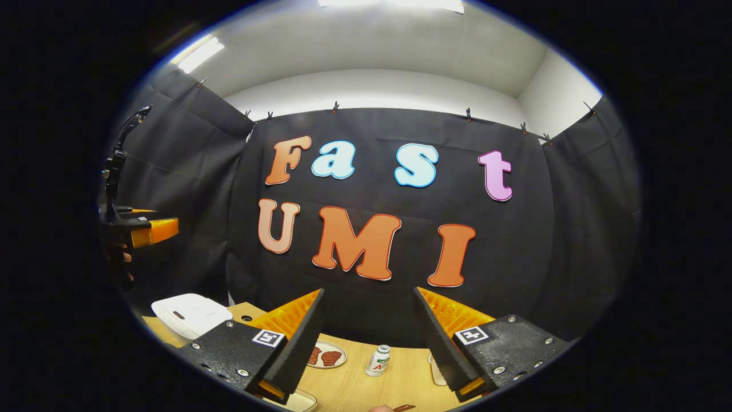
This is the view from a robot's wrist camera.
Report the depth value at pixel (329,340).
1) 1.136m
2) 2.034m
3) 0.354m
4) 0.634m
4
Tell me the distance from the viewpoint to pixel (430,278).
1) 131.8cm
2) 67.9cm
2
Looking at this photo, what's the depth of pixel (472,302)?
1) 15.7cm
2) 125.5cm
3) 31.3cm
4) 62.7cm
4
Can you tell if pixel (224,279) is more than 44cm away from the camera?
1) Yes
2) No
1
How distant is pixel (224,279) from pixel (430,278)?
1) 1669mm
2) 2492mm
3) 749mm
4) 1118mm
4
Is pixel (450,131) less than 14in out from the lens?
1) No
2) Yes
1
